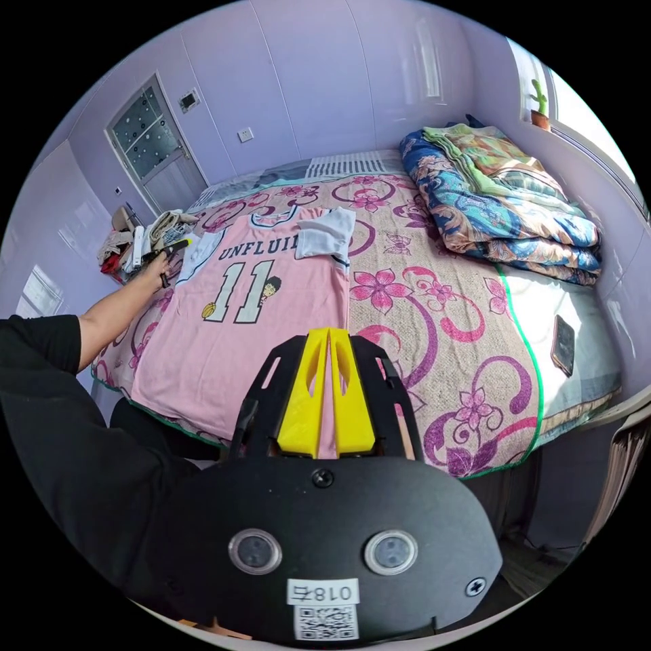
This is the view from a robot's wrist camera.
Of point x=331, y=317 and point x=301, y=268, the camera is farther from point x=301, y=268.
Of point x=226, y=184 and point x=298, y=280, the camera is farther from point x=226, y=184.
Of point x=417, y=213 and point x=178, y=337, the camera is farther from point x=417, y=213.
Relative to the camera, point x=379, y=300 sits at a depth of 0.404m.
